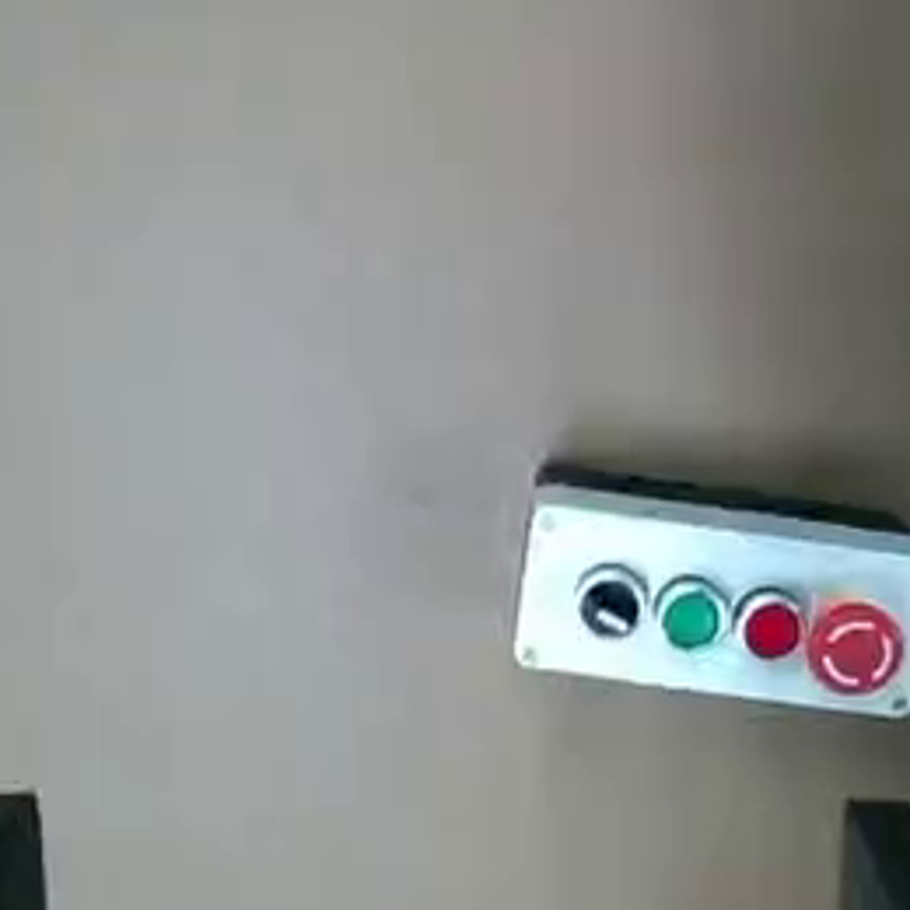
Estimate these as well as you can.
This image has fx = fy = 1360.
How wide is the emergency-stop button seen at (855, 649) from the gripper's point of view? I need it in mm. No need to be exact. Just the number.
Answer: 38
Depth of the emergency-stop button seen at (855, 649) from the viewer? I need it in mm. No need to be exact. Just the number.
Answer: 544
